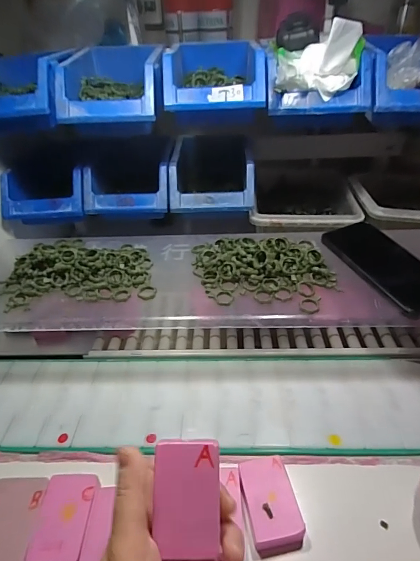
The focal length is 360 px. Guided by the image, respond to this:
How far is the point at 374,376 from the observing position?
426 millimetres

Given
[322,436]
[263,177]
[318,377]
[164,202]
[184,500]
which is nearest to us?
[184,500]

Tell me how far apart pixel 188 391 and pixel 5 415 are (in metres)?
0.207

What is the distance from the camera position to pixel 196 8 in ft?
2.173

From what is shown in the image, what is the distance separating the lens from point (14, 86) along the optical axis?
52.1 cm

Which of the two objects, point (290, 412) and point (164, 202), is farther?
point (164, 202)

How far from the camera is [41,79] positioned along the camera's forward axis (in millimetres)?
444

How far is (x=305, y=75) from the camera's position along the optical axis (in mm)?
430

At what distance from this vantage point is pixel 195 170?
24.50 inches

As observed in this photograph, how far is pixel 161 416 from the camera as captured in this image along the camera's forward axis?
15.83 inches

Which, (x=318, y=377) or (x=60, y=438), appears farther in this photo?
(x=318, y=377)

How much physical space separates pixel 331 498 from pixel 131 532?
8.22 inches

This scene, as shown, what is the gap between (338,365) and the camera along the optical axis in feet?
1.459

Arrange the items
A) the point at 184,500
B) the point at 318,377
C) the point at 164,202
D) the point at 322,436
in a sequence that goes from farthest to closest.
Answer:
the point at 164,202 > the point at 318,377 > the point at 322,436 > the point at 184,500

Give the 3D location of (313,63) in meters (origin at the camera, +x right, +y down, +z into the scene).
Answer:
(0.121, -0.254, 0.428)

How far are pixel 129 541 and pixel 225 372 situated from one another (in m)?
0.253

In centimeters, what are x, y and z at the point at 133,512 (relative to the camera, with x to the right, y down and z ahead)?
(-4.5, 13.7, 21.6)

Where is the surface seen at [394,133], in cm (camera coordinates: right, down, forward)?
(30.4, -24.2, 60.1)

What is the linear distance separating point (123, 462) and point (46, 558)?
0.152 m

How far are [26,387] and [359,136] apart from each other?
62.9cm

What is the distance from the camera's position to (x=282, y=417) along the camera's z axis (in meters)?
0.397

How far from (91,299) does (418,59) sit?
0.500m

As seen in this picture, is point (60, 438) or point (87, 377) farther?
point (87, 377)
